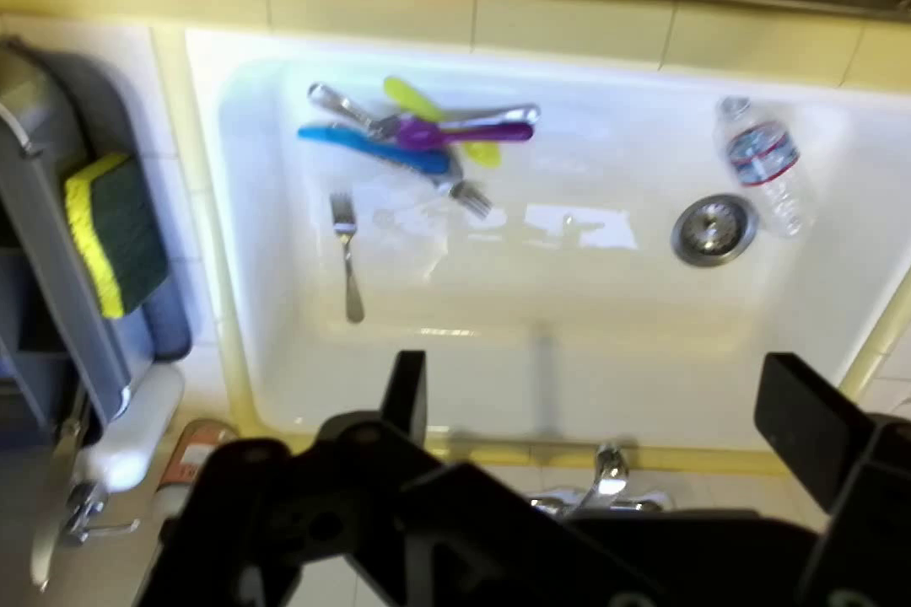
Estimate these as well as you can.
closer one (the sink, the knife): the knife
width of the drain in scene: 111 millimeters
depth at the drain: 811 millimeters
